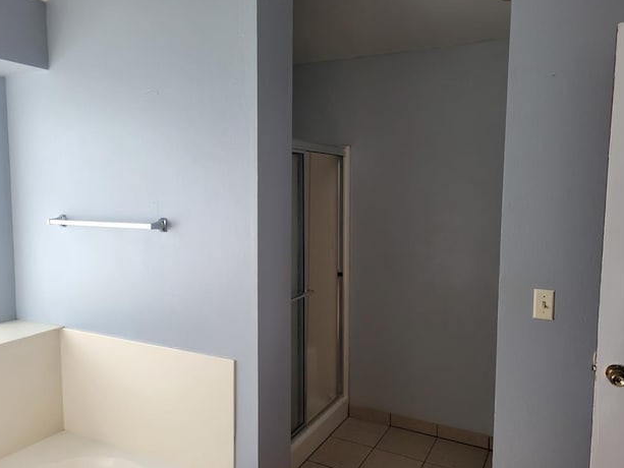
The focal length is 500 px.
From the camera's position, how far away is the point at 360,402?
10.2ft

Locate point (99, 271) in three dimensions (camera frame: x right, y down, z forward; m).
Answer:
(-0.91, 0.16, 2.12)

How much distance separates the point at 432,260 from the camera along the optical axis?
2.83 m

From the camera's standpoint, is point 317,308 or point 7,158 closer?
point 7,158

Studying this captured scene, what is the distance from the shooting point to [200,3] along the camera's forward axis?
182cm

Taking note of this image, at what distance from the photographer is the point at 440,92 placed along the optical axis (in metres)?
2.75

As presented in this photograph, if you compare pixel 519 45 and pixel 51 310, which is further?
pixel 51 310

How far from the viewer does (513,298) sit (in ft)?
5.35

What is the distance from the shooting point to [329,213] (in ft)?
9.70

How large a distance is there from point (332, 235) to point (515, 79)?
5.19 ft

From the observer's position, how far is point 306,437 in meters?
2.63

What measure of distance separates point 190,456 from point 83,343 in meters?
0.70

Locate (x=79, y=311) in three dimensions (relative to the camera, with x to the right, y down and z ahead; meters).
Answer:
(-1.03, 0.35, 2.20)

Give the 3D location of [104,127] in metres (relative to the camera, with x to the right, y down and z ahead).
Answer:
(-0.87, -0.44, 2.07)

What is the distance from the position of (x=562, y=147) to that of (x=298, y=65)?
6.59 ft

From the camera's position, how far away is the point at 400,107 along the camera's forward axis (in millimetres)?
2863

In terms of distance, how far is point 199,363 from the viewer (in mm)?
1899

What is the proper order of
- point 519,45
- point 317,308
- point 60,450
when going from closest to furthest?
point 519,45 → point 60,450 → point 317,308

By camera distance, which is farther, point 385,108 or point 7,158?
point 385,108

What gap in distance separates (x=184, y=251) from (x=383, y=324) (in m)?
1.51

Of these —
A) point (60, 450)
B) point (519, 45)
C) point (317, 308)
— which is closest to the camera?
point (519, 45)

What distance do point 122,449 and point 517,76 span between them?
2108 millimetres

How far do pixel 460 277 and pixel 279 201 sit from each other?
133 cm
